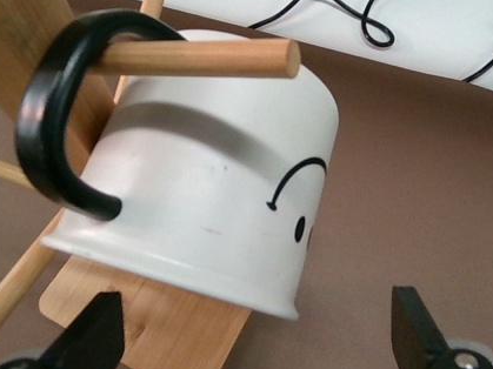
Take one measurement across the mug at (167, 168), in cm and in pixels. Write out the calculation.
Physical span: about 8.4 cm
Opposite edges: (143, 275), (200, 30)
Span in pixels = sqrt((200 - 143)^2 + (275 - 30)^2) = 252 px
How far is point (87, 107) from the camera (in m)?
0.153
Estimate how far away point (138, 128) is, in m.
0.144
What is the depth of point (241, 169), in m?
0.142
